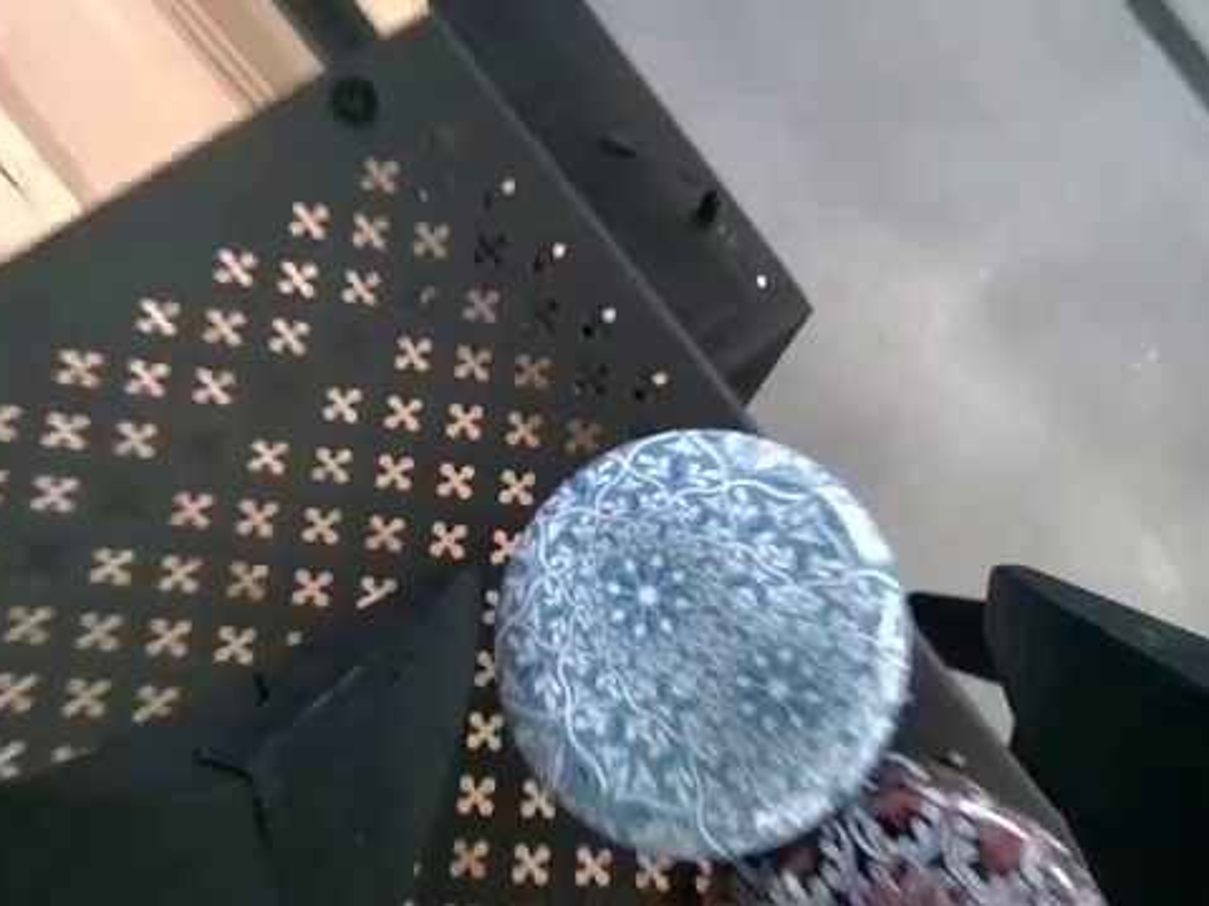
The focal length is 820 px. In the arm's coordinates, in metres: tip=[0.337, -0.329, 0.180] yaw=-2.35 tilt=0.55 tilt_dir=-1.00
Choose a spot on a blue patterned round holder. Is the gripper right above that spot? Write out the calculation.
Blue patterned round holder: pixel (702, 634)
Going straight down, the gripper lands at: (732, 597)
Error right in the picture: about -0.004 m
Error up in the picture: about -0.006 m
Picture right, in the arm's axes = (cos(yaw), sin(yaw)) = (cos(-2.35), sin(-2.35)) = (-0.703, -0.711)
Picture up, in the arm's axes = (-sin(yaw), cos(yaw)) = (0.711, -0.703)
Move = error right * picture right + error up * picture up = -0.004 * (-0.703, -0.711) + (-0.006) * (0.711, -0.703) = (-0.001, 0.007) m
Goal = tip + move = (0.337, -0.329) + (-0.001, 0.007) = (0.336, -0.322) m
Distance to move = sqrt((-0.001)^2 + 0.007^2) = 0.007 m
Lined up (within 0.02 m)? 0.007 < 0.02, so yes
